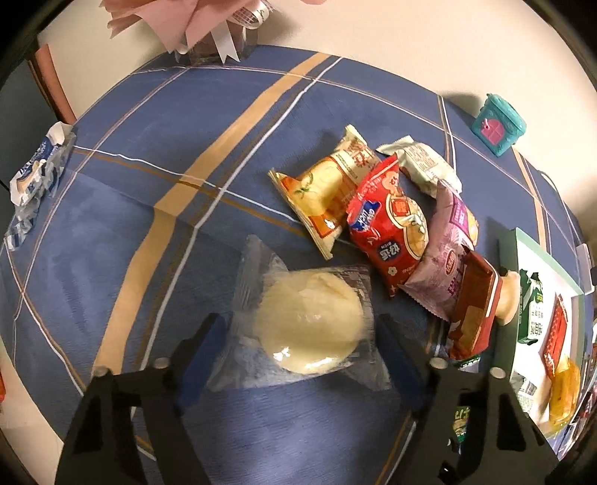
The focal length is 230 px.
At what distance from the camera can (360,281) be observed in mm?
123

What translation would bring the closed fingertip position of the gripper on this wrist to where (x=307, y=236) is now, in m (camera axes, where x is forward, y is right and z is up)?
(0.034, 0.007, 0.049)

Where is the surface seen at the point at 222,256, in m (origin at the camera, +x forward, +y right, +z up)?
(0.154, -0.053, 0.000)

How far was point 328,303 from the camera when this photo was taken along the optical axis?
0.105 meters

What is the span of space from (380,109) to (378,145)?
79 mm

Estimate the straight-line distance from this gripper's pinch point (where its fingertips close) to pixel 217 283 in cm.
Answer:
5.9

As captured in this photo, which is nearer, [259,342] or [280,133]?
[259,342]

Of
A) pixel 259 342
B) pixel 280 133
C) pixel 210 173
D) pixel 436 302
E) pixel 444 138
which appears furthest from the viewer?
pixel 444 138

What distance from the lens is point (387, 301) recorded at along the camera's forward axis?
0.152 m

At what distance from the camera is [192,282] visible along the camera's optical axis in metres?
0.146

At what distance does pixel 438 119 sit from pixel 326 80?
17.5 centimetres

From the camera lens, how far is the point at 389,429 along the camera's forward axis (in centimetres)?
11.8

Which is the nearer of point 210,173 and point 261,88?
point 210,173

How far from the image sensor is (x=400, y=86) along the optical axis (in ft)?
0.900

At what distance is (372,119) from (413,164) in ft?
0.283

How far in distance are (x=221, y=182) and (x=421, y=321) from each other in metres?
0.193

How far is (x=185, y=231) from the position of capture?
159mm

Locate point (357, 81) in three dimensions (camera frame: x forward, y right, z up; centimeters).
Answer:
(26.0, 8.9, 26.2)

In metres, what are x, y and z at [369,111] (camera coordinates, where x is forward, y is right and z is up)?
(0.228, 0.087, 0.175)

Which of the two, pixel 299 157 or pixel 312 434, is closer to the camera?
pixel 312 434

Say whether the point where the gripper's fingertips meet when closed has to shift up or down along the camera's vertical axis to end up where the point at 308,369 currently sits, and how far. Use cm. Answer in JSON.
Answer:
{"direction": "down", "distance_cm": 2.0}

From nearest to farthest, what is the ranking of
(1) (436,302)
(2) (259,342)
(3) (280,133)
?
(2) (259,342) → (1) (436,302) → (3) (280,133)

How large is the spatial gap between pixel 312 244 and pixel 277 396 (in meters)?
0.107

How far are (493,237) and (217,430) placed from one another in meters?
0.305

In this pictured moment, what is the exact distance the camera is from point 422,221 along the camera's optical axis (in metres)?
0.126

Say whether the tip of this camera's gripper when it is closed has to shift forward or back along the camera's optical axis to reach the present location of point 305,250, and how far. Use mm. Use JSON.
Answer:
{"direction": "forward", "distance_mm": 30}

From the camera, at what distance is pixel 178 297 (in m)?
0.141
